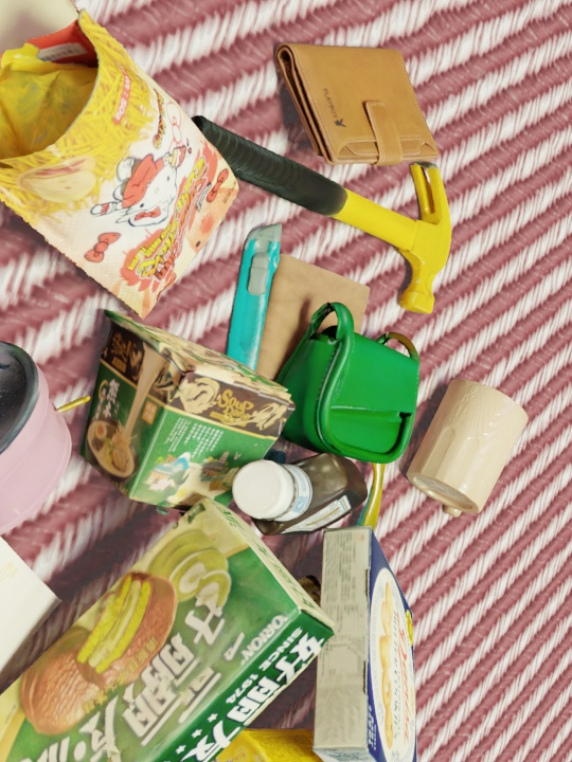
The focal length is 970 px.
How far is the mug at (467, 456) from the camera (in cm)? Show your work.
Opposite edges: (502, 392), (443, 510)
Real size ≈ 12.9 cm
Size in pixels = √((502 - 443)² + (510 - 392)²) = 132 px
Depth = focal length · real size / size in pixels = 970 · 12.9 / 132 = 94.8 cm
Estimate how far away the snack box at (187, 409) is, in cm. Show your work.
Opposite edges: (98, 361), (280, 435)
Real size ≈ 13.7 cm
Size in pixels = √((280 - 98)² + (435 - 361)²) = 196 px
Depth = focal length · real size / size in pixels = 970 · 13.7 / 196 = 67.8 cm
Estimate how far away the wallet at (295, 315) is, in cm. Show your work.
Opposite edges: (305, 262), (273, 380)
Real size ≈ 10.2 cm
Size in pixels = √((305 - 273)² + (380 - 262)²) = 122 px
Depth = focal length · real size / size in pixels = 970 · 10.2 / 122 = 81.1 cm
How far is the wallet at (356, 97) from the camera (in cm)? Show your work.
Opposite edges: (276, 47), (437, 157)
Real size ≈ 15.8 cm
Size in pixels = √((437 - 276)² + (157 - 47)²) = 195 px
Depth = focal length · real size / size in pixels = 970 · 15.8 / 195 = 78.6 cm
